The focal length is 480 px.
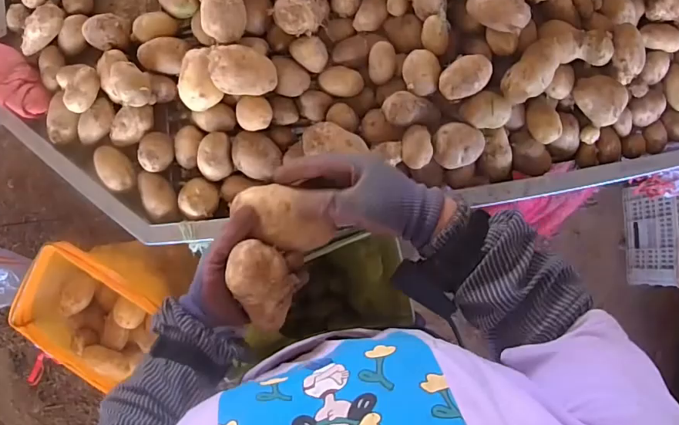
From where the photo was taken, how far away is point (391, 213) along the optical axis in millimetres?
424

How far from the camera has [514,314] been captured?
0.408 m

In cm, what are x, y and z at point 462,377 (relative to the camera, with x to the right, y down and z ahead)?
(8.7, 11.0, 30.1)

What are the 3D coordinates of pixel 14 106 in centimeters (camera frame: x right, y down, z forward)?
(-49.1, -15.7, 58.7)

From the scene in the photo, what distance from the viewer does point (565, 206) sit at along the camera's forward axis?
1070 mm

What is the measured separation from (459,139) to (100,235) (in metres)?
1.236

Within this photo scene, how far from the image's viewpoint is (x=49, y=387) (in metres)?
1.356

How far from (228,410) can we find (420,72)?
17.79 inches

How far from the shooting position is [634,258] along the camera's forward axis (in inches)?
64.76

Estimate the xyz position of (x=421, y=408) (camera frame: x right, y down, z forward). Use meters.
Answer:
(0.057, 0.122, 0.279)

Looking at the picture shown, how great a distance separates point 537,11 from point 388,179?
1.255 ft

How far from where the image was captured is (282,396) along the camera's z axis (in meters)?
0.315

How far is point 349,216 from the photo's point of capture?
16.83 inches

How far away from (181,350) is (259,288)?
10.1 cm

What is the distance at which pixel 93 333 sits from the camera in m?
0.985

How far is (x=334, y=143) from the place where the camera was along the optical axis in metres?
0.571
